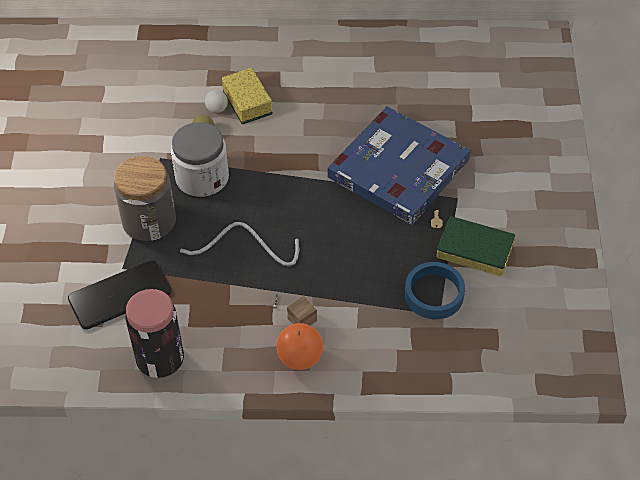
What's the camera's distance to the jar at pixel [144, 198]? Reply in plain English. 1.91 meters from the camera.
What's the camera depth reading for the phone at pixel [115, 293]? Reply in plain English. 1.92 meters, roughly.
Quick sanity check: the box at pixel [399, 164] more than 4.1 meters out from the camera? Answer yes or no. no
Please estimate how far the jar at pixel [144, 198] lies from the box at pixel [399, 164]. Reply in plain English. Just about 0.43 meters.
